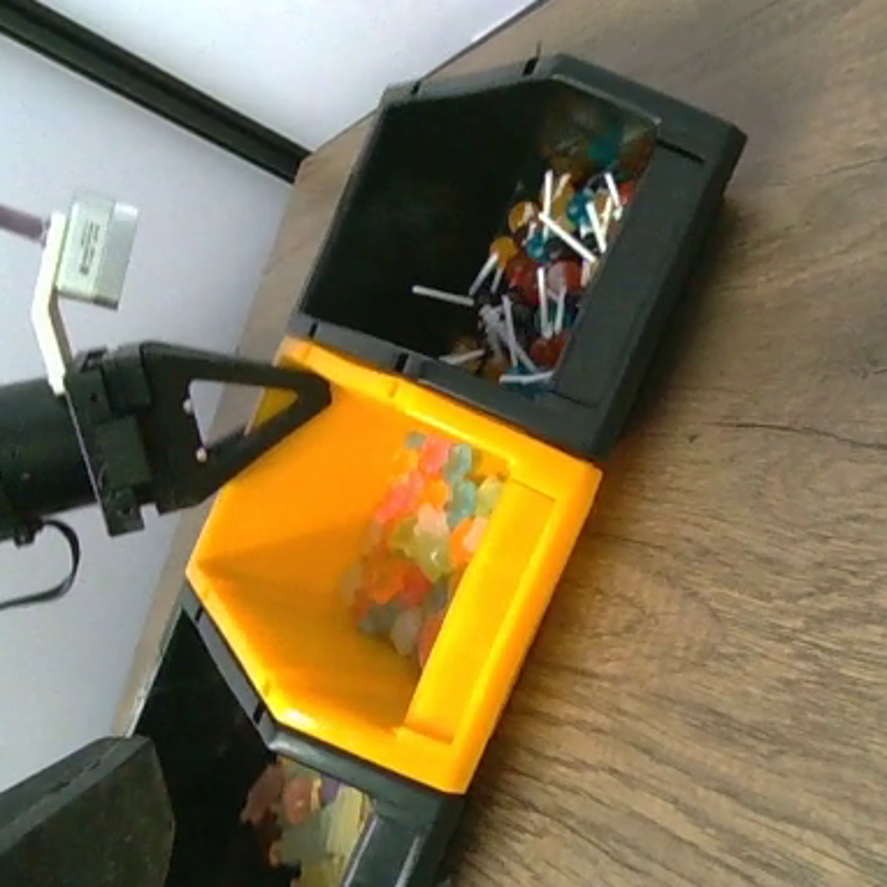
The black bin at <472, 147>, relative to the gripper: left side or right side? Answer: left
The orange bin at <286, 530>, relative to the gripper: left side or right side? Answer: left
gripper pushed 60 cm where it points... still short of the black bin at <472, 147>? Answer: nope
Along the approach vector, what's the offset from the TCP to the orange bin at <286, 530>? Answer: around 11.8 in
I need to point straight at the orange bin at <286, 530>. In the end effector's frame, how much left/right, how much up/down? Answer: 5.2 in left, then 5.5 in down
